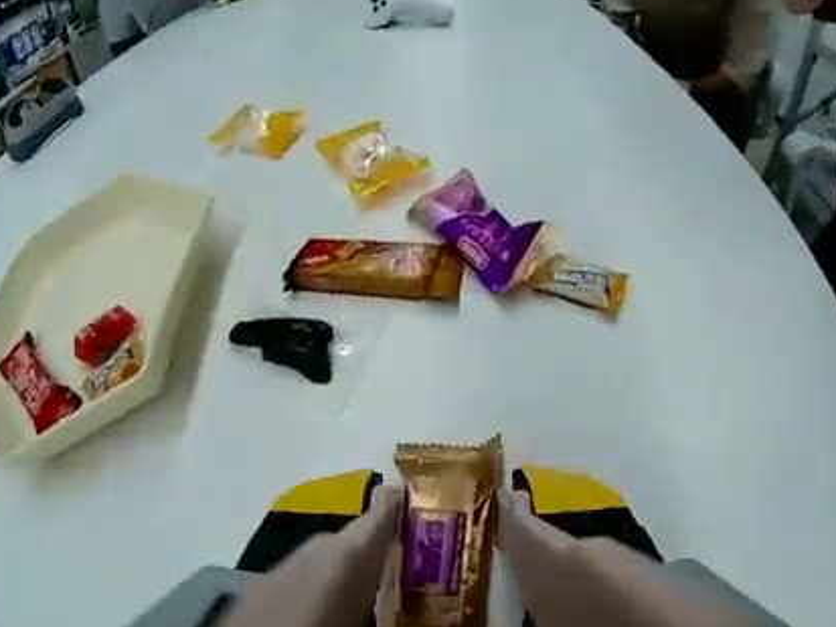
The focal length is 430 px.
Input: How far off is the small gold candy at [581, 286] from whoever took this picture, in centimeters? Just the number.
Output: 18.6
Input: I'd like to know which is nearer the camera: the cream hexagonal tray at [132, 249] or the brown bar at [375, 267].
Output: brown bar
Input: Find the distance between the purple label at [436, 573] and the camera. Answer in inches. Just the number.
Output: 4.0
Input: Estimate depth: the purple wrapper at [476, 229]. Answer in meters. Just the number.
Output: 0.202
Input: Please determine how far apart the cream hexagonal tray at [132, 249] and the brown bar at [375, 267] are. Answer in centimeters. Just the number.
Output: 18.3
